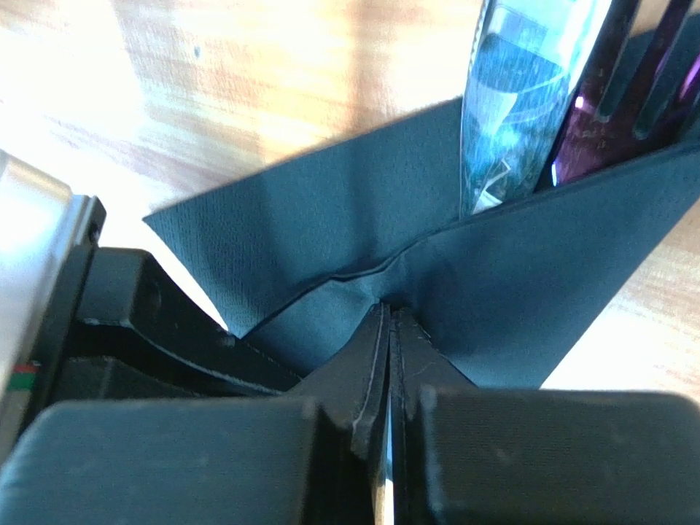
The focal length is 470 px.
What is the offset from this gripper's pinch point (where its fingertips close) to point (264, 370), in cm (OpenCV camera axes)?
(-4.0, 1.9, 0.9)

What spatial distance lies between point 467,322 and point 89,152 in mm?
162

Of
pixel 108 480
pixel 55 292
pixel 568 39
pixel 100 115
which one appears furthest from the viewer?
pixel 100 115

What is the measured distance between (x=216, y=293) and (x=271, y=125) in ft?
0.303

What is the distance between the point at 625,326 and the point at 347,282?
3.13 inches

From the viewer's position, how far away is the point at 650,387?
11.6 centimetres

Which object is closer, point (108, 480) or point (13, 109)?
point (108, 480)

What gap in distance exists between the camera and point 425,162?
0.369 feet

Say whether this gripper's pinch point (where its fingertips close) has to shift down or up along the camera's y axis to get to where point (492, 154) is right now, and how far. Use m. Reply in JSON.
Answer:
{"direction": "up", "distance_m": 0.040}

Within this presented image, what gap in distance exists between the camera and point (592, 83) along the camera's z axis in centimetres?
8.1

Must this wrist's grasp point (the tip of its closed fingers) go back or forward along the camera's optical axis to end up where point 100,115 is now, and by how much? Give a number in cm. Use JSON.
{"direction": "forward", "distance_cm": 2.6}

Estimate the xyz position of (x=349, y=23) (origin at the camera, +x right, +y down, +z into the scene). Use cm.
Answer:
(0.0, -5.2, 10.3)

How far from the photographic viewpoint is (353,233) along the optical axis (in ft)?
0.459

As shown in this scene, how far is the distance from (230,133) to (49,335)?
0.072 metres

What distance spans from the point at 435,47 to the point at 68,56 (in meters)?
0.133

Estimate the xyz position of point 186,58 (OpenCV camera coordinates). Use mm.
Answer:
(-46, -57, 136)

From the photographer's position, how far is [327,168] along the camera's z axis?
13.0cm

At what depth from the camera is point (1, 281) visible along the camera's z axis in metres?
0.066

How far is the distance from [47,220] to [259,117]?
2.94 inches

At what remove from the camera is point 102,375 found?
10.4 cm

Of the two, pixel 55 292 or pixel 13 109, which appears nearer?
pixel 55 292

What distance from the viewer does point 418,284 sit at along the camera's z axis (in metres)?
0.132

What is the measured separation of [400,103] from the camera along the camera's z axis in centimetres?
10.7

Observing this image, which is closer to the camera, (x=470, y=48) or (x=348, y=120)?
(x=470, y=48)

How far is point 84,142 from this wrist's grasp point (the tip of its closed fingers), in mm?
139

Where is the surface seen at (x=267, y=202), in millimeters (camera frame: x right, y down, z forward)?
(-26, -19, 152)

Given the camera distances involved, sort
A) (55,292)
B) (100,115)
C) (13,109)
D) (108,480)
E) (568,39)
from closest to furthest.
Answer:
(108,480) → (568,39) → (55,292) → (100,115) → (13,109)
